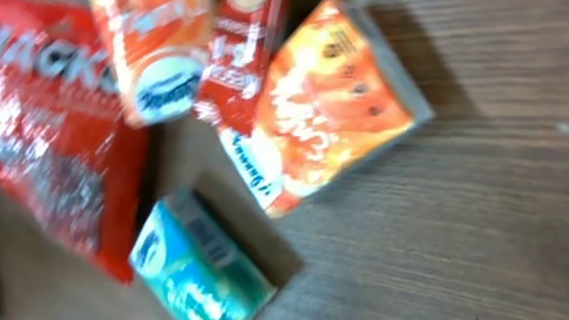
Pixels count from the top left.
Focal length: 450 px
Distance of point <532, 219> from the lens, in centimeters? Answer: 15.6 centimeters.
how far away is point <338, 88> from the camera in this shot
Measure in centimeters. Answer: 14.9 centimeters.
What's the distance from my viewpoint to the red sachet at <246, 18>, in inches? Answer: 6.5 inches.
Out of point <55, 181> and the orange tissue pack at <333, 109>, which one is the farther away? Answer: Point <55, 181>.
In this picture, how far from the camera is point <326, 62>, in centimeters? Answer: 15.0 centimeters.
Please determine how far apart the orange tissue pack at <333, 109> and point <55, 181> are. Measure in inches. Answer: 6.3 inches.
